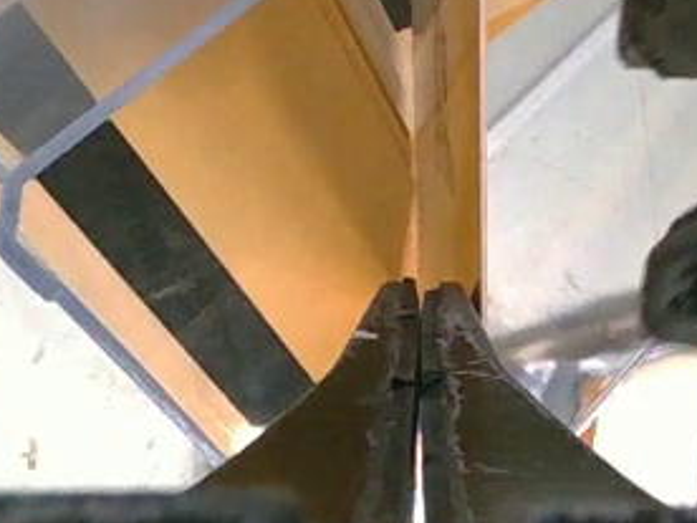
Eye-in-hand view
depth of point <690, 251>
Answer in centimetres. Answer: Approximately 10.9 cm.
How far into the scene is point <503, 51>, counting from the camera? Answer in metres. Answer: Point <503, 51> sits about 0.214 m away.
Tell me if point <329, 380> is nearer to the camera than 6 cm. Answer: Nope
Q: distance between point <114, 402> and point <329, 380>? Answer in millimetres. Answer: About 94 mm apart.
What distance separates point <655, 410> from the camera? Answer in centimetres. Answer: Roughly 29.2 cm from the viewpoint.
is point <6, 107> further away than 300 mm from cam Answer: Nope
